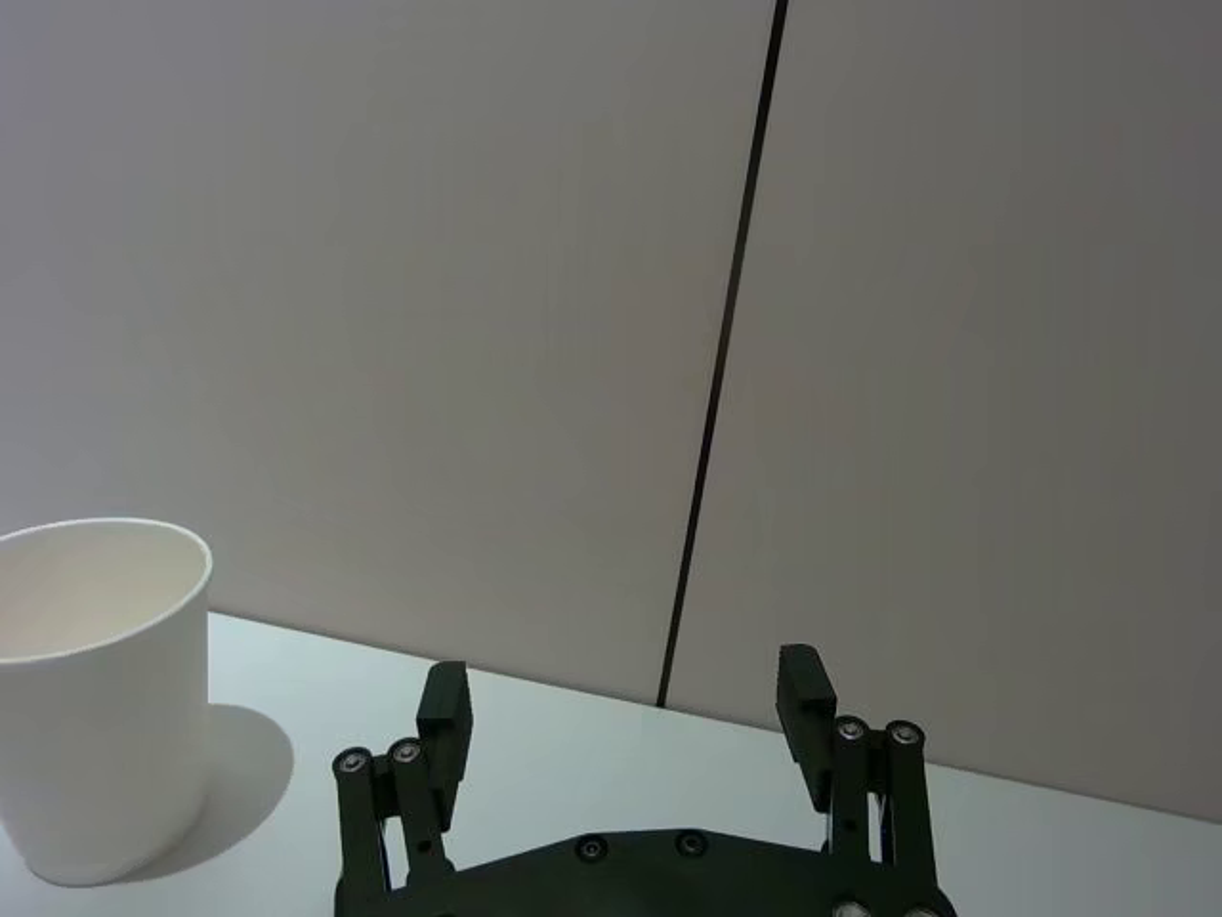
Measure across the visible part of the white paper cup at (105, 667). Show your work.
Actual size ~ 13.5 cm
Edge pixels: (105, 518), (105, 879)
Apparent size = 879 - 518 = 361 px
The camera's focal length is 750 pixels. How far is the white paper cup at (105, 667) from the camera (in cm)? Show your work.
Depth = focal length * actual size / apparent size = 750 * 13.5 / 361 = 28.0 cm
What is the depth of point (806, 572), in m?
0.349
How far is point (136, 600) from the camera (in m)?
0.303
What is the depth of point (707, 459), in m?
0.340
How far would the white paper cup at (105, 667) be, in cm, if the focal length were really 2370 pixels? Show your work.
Depth = focal length * actual size / apparent size = 2370 * 13.5 / 361 = 88.6 cm
